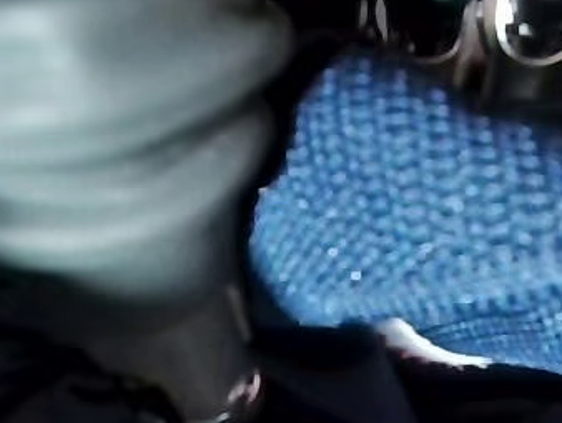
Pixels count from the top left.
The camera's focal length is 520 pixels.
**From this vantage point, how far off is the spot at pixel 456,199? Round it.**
6 centimetres.

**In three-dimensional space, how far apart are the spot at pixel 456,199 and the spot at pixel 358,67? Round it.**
2 centimetres.

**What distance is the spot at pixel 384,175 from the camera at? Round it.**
6 centimetres.

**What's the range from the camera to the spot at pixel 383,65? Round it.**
7 centimetres.

